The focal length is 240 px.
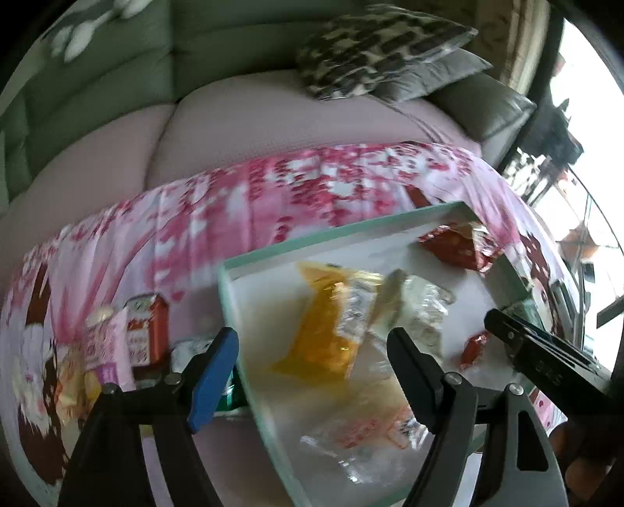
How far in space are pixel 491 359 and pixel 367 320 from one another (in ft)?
0.51

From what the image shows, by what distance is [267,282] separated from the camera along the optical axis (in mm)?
214

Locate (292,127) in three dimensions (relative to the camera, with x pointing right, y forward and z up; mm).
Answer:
(-31, 356, 239)

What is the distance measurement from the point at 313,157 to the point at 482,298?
0.28m

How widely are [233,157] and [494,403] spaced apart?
38.8 cm

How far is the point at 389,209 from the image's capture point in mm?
268

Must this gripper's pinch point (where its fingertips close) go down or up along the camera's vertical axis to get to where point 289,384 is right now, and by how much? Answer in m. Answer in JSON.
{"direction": "down", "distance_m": 0.056}

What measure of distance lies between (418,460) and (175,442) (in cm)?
19.2

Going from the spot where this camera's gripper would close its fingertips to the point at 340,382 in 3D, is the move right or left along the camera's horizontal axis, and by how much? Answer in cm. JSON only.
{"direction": "right", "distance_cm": 2.0}

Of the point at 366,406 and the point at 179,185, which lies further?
the point at 179,185

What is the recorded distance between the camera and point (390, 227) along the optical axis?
0.24 metres

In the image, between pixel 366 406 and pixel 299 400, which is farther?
pixel 299 400

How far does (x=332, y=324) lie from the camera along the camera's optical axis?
5.88 inches

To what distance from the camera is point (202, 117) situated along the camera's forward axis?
393 mm

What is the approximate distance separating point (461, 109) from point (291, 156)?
1.666 ft

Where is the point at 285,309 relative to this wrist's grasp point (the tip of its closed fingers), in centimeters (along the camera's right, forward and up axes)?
(-2.1, 7.2, 0.0)

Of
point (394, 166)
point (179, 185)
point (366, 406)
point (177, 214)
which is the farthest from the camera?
point (394, 166)

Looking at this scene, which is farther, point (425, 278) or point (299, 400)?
point (425, 278)

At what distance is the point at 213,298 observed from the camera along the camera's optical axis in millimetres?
204

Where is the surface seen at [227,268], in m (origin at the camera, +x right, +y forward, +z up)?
(-0.072, 0.197, 0.000)

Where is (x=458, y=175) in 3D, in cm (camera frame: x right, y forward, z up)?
(24.6, 32.3, 15.5)

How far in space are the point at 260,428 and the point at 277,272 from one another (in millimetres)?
135

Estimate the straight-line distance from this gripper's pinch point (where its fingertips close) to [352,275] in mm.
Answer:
61

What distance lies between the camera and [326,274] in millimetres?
176

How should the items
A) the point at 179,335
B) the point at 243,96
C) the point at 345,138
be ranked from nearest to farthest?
the point at 179,335 < the point at 345,138 < the point at 243,96

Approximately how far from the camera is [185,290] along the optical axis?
0.21 m

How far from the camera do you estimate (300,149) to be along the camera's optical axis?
330 mm
